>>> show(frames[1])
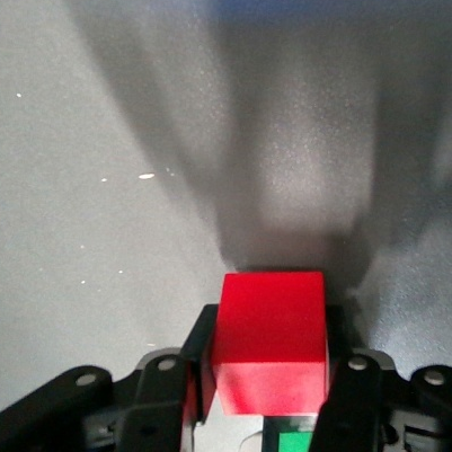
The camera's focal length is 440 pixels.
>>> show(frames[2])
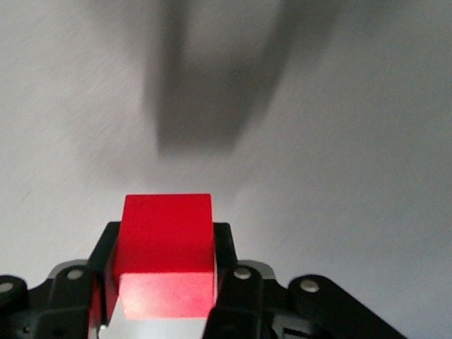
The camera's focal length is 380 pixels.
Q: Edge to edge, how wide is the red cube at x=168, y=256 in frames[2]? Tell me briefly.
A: About 3.4cm.
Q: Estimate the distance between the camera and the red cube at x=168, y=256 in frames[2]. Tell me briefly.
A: 13.1cm or so.
